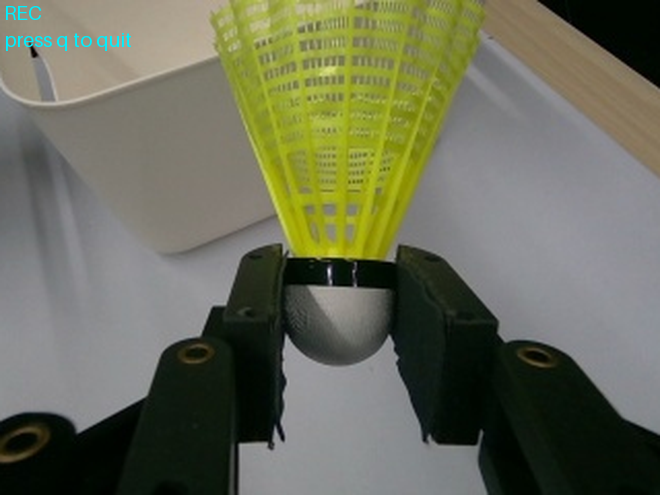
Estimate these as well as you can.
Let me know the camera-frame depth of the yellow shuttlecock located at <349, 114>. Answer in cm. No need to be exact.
Estimated at 9 centimetres.
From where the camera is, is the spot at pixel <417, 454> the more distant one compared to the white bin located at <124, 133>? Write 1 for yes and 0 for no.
1
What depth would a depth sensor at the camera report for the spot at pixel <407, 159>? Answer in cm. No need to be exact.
9 centimetres, roughly.
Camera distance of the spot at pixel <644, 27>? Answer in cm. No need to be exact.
About 122 centimetres from the camera.
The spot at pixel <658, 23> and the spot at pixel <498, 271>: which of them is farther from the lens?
The spot at pixel <658, 23>, by depth.
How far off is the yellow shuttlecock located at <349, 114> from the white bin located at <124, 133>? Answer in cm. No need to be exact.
15 centimetres or so.
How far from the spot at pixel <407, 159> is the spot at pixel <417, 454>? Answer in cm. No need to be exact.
Estimated: 20 centimetres.
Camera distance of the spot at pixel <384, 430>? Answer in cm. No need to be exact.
About 25 centimetres from the camera.
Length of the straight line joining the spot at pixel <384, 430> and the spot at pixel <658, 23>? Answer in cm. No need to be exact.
The distance is about 142 centimetres.
